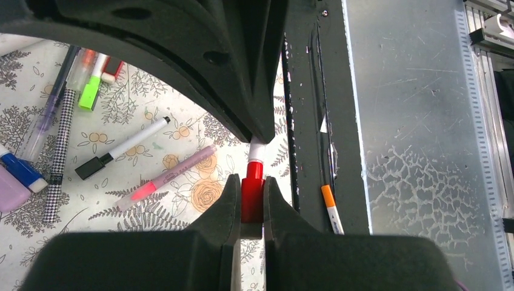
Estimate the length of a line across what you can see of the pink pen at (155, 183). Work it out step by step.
Real size: about 11.8 cm
Opposite edges: (118, 207), (215, 147)
Size in the image = sqrt((215 - 118)^2 + (207 - 147)^2) = 114 px
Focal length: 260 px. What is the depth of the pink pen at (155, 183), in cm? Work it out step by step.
Depth = focal length * real size / size in the image = 260 * 11.8 / 114 = 26.9 cm
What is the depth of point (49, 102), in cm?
24.9
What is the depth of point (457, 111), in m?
0.539
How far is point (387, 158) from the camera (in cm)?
43.1
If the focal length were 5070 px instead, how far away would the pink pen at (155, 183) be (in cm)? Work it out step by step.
Depth = focal length * real size / size in the image = 5070 * 11.8 / 114 = 524.8 cm
